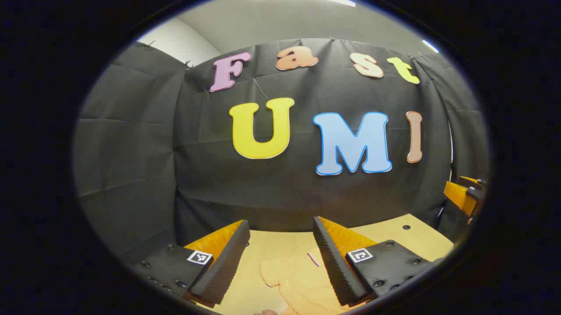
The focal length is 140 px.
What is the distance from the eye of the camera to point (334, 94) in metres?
0.668

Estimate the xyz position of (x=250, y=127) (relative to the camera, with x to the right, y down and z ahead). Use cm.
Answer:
(-17.5, -21.7, 77.6)

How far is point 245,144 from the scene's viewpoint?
77.6cm

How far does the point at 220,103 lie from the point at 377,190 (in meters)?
1.159

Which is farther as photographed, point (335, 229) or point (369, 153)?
point (369, 153)

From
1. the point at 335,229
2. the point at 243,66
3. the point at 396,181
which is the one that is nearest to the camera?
the point at 335,229

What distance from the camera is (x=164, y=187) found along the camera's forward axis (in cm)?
74.4

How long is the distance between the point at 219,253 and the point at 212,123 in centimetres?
93.9

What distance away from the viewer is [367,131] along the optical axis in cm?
61.0

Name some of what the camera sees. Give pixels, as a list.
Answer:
- table [407, 238]
- shirt [302, 280]

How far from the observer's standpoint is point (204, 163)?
2.697ft

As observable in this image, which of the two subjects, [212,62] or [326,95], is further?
[212,62]

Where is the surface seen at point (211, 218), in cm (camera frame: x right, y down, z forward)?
(-47.6, 45.8, 80.3)

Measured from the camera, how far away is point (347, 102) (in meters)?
0.652

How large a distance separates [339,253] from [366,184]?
0.689 metres

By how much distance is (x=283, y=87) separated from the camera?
753 mm

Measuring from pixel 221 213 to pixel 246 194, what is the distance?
24.4cm

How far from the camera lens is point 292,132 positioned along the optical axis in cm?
71.6
